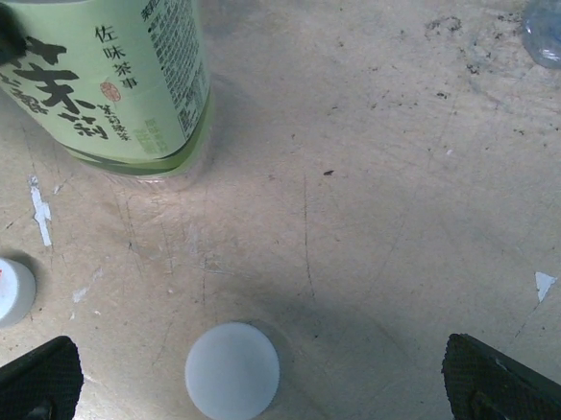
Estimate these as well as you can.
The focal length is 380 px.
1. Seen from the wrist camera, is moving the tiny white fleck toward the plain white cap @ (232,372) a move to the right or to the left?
Left
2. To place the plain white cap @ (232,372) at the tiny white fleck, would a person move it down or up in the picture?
Up
